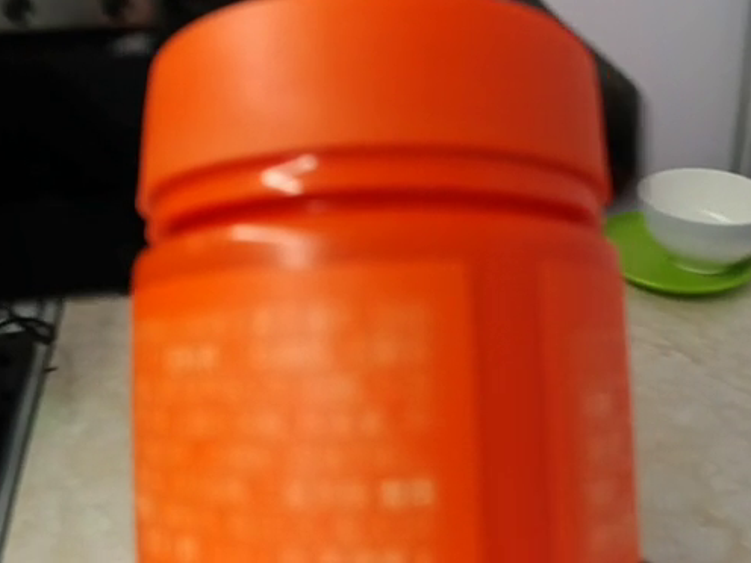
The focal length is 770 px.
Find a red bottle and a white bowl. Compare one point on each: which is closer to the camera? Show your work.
Red bottle: at (380, 359), depth ≈ 5.9 cm
White bowl: at (716, 241), depth ≈ 60.6 cm
Compare the depths: 5.9 < 60.6
Closer to the camera: red bottle
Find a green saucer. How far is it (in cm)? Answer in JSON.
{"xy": [650, 268], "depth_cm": 66.8}
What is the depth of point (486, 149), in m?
0.066
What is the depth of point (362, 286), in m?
0.060
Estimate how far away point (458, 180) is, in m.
0.065
